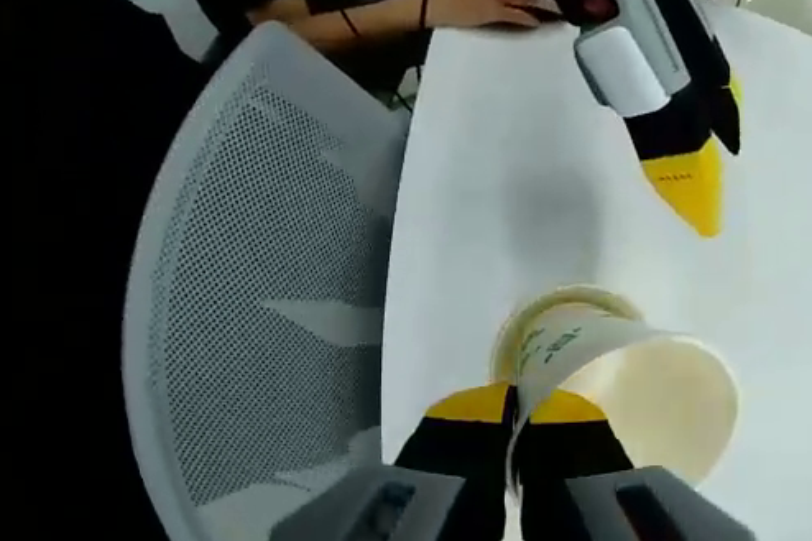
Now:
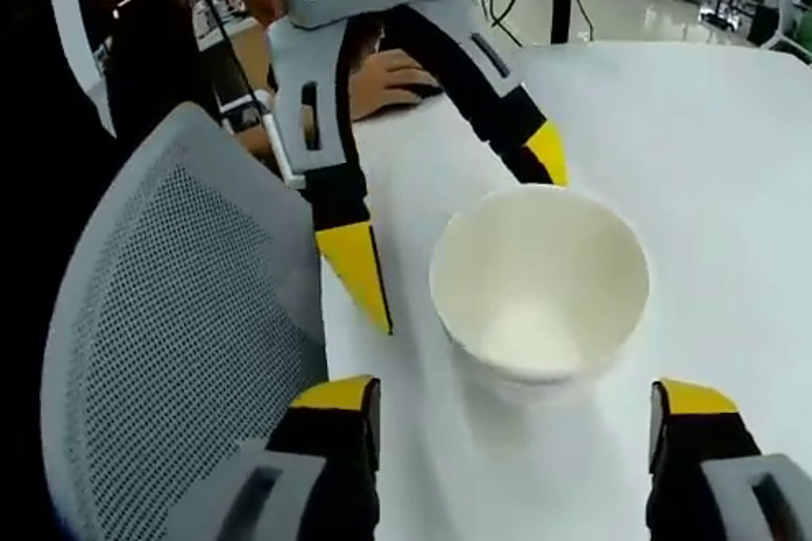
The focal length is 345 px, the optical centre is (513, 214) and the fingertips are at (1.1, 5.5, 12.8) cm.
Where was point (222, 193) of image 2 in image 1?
[303, 108]
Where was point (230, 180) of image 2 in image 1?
[311, 92]
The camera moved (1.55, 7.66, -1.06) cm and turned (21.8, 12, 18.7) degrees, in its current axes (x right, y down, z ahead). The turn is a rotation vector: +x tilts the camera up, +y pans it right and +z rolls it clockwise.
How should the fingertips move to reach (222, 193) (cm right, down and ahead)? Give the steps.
In image 1: (303, 108)
Lens distortion: large, but it mostly cancels out here
Without the rotation = (303, 108) rotated by (-21.8, -12, -18.7) degrees = (184, 332)
Disparity in y = 332 - 193 = 139 px
Pixels from centre = 332 - 214 = 118 px
Depth = (focal length · move down - pixels from centre · move ahead) / disparity = (345 · 7.66 - 118 · (-1.06)) / 139 = (2642.7 - (-125.08)) / 139 = 2767.78 / 139 = 19.9 cm
Right of the camera ≈ -22.8 cm
Down from the camera ≈ -1.7 cm
From the fingertips = (right, down, depth) - fingertips = (-22.8, -1.7, 19.9) - (1.1, 5.5, 12.8) = (-23.9, -7.2, 7.1) cm
Between the fingers? no
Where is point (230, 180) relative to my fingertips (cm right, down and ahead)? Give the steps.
In image 1: (311, 92)
Lens distortion: large, but it mostly cancels out here
Without the rotation = (311, 92) rotated by (-21.8, -12, -18.7) degrees = (195, 311)
Disparity in y = 311 - 180 = 131 px
Pixels from centre = 311 - 214 = 97 px
Depth = (focal length · move down - pixels from centre · move ahead) / disparity = (345 · 7.66 - 97 · (-1.06)) / 131 = (2642.7 - (-102.82)) / 131 = 2745.52 / 131 = 21.0 cm
Right of the camera ≈ -22.9 cm
Down from the camera ≈ -2.8 cm
From the fingertips = (right, down, depth) - fingertips = (-22.9, -2.8, 21.0) - (1.1, 5.5, 12.8) = (-24.0, -8.3, 8.2) cm
Between the fingers? no
